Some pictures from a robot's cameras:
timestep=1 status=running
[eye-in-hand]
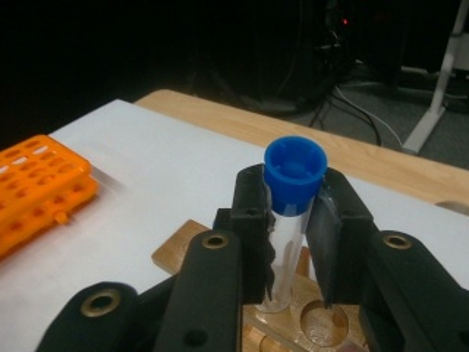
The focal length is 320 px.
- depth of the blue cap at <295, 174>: 0.08 metres
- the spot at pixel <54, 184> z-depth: 0.33 metres
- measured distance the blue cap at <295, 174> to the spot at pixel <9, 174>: 0.38 metres
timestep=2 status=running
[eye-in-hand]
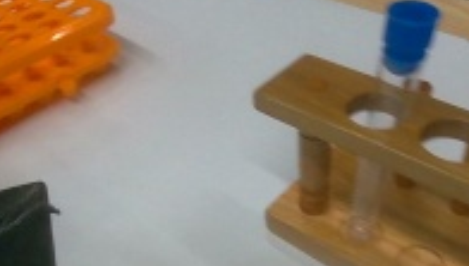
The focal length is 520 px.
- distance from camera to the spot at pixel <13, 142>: 0.34 metres
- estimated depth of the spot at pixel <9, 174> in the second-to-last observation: 0.36 metres
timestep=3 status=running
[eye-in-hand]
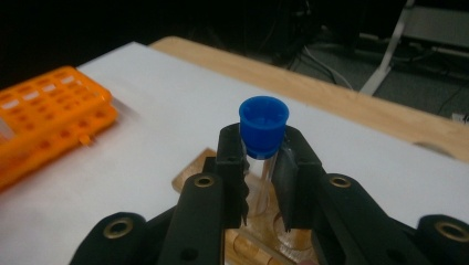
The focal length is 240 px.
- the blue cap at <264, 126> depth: 0.07 metres
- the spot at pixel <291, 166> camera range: 0.07 metres
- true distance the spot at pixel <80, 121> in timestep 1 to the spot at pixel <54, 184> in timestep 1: 0.24 metres
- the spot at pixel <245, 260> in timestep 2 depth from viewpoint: 0.25 metres
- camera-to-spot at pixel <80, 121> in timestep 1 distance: 0.54 metres
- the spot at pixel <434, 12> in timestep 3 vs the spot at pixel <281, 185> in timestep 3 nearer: the spot at pixel <281, 185> in timestep 3
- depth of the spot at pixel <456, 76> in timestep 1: 1.72 metres
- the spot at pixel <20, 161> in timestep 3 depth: 0.25 metres
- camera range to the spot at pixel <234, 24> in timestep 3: 1.46 metres
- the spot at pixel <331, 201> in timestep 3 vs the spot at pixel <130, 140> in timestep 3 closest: the spot at pixel <331, 201> in timestep 3
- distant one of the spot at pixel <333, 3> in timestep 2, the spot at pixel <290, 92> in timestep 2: the spot at pixel <333, 3> in timestep 2
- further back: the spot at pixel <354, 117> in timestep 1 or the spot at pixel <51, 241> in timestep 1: the spot at pixel <354, 117> in timestep 1
